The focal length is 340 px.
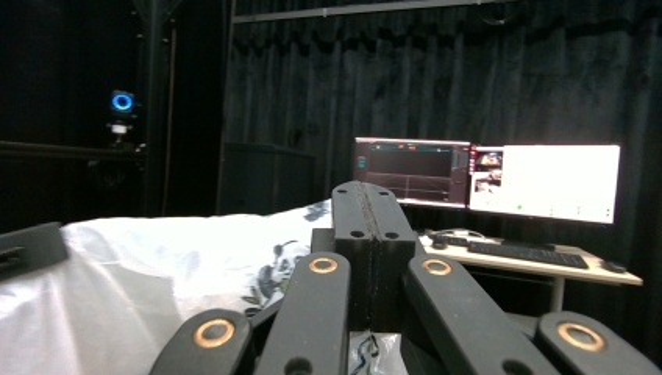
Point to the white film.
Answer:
(156, 266)

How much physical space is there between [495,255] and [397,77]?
1.210 metres

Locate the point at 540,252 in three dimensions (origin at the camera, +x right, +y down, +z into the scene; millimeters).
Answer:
(878, 271, 1405)

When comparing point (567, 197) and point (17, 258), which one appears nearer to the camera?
point (17, 258)

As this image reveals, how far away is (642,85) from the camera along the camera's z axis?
1665mm

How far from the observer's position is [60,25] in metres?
1.182

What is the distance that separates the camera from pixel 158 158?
57.25 inches

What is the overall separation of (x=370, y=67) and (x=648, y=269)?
71.28 inches

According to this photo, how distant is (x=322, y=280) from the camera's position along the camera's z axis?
6.6cm

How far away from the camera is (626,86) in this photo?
1.703m

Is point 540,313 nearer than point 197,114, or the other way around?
point 197,114

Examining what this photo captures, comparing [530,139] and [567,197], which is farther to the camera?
[530,139]

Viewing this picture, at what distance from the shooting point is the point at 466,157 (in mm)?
1733

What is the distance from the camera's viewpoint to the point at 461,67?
1.956 meters

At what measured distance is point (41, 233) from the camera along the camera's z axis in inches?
7.25

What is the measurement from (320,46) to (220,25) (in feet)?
3.194

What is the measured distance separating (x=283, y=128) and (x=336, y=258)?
2320 mm

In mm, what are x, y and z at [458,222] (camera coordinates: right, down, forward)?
(730, 202, 1933)
